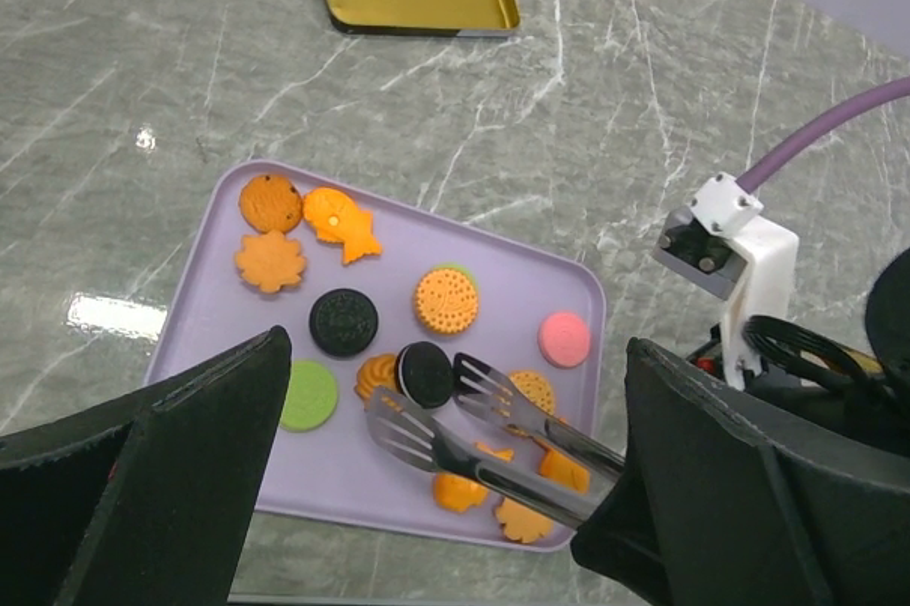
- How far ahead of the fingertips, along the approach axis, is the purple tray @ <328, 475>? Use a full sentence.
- In the pointing direction, the distance still to close between the jaws and the purple tray @ <328, 475> is 5.8 centimeters.
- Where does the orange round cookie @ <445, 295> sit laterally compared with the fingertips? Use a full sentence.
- With respect to the gripper tips, the lateral displacement of the orange round cookie @ <445, 295> is 2.0 centimeters to the left.
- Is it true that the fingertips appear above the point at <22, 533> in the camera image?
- Yes.
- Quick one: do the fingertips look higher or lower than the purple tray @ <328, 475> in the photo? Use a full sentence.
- The fingertips are higher in the photo.
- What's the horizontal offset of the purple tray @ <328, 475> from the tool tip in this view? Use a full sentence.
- The side-to-side move that centers the gripper on the purple tray @ <328, 475> is 9.1 centimeters to the left.
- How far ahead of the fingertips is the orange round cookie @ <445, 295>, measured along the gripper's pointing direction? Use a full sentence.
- Along the gripper's pointing direction, the orange round cookie @ <445, 295> lies ahead of the fingertips by 17.8 centimeters.
